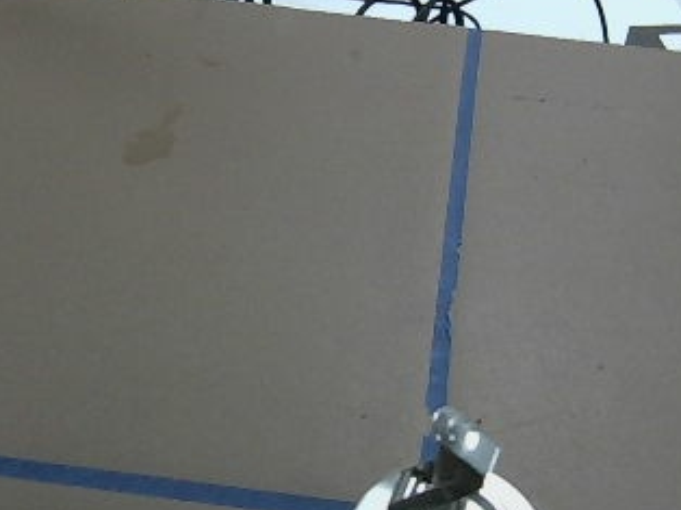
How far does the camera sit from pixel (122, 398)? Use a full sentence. The distance between the lens and pixel (122, 398) is 0.476m.
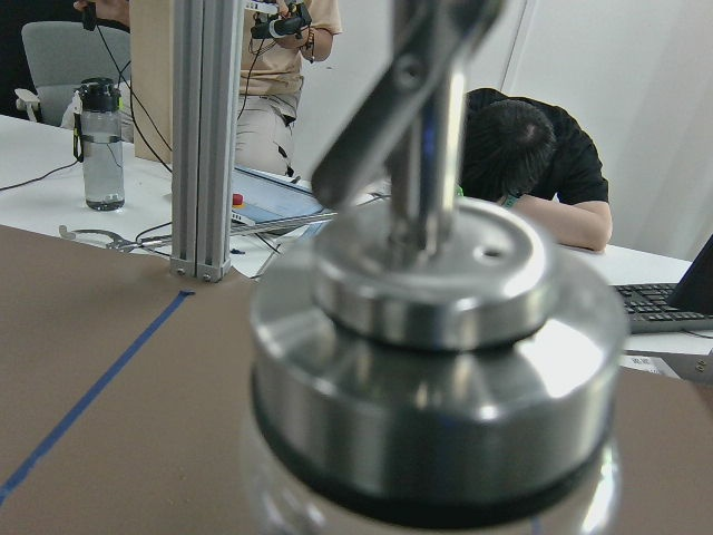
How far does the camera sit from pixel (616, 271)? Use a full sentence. The distance between the lens and pixel (616, 271) is 1.120m.
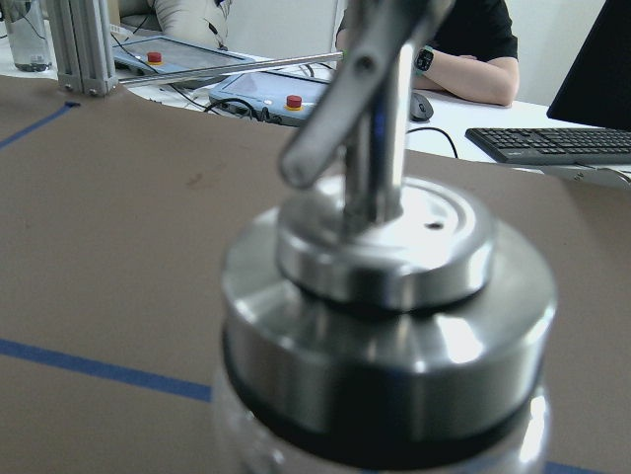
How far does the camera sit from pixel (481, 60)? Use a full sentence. The distance between the lens and pixel (481, 60) is 1.176m.
